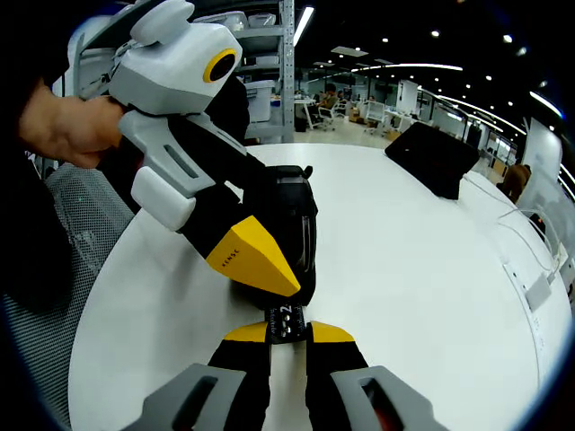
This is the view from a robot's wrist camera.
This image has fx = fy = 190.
Find the distance between pixel (338, 283) and the camera. Answer in a sentence. Pixel (338, 283) appears at a camera distance of 6.2 in.
Camera-to-case at (290, 224) range? Answer in a sentence. The range from the camera to the case at (290, 224) is 4.1 in.
Let me know whether pixel (219, 85) is farther from the camera than 9.6 in. True or false? False
I want to know how far pixel (415, 335) is from the camera. Answer in a sentence. Pixel (415, 335) appears at a camera distance of 4.4 in.
how far apart the case at (290, 224) and pixel (173, 102)
Answer in a sentence. From the case at (290, 224) to pixel (173, 102) it is 3.9 in.
Give me the range from the camera to pixel (416, 206). Answer in a sentence. From the lens, pixel (416, 206) is about 10.0 in away.
Depth estimate for pixel (344, 106), please. Answer in a sentence. Pixel (344, 106) is at a depth of 169.8 in.
